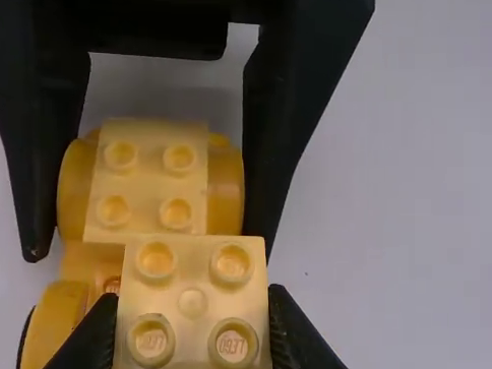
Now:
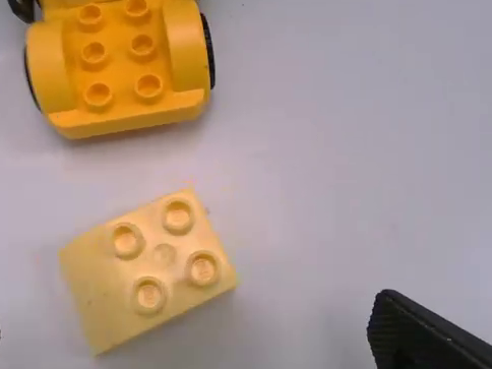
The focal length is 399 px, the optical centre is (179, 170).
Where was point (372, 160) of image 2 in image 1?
out of view
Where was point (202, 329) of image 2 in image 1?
out of view
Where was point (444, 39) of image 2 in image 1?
out of view
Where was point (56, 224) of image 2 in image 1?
out of view
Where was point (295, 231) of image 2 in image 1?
out of view
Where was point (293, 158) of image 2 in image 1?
out of view
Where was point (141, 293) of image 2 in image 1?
out of view
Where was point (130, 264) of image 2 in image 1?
out of view
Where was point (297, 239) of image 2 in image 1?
out of view
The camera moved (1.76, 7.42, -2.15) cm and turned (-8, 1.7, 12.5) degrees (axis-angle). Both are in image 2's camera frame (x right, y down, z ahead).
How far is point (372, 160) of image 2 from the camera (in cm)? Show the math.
Same point in image 1: out of view, so can't triangulate
Depth by eye ≈ 14.0 cm
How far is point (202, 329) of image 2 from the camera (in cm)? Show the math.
Same point in image 1: out of view, so can't triangulate
Depth by eye ≈ 12.3 cm
